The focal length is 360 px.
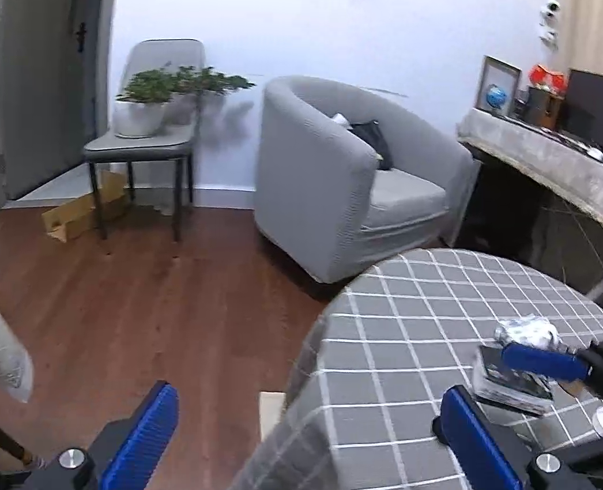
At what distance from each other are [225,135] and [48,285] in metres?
1.01

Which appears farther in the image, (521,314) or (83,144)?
(83,144)

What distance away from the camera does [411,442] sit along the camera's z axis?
200mm

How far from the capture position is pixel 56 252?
1.24 m

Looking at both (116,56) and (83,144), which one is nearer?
(116,56)

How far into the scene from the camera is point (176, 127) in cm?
135.3

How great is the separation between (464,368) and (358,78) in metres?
1.50

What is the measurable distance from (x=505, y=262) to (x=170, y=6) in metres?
1.61

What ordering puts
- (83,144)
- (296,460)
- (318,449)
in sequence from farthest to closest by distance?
(83,144)
(296,460)
(318,449)

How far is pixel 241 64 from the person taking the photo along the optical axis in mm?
1415

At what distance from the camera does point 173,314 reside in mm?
1027

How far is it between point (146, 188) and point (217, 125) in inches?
18.33

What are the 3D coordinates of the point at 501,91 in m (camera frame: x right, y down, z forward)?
(0.962, -0.784, 1.425)

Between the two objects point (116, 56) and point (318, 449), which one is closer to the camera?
point (318, 449)

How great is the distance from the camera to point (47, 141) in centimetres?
187.1

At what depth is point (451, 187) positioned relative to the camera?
1.28 m

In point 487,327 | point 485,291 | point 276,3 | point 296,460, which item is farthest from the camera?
point 276,3

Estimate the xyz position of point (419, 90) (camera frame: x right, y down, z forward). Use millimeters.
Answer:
(556, -759, 1528)

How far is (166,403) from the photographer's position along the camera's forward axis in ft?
0.33

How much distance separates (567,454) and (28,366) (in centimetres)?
60.4

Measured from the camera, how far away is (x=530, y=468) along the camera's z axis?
0.06 metres

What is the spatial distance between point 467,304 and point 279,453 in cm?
24.7

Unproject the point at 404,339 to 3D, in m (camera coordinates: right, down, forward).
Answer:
(0.090, 0.081, 0.291)
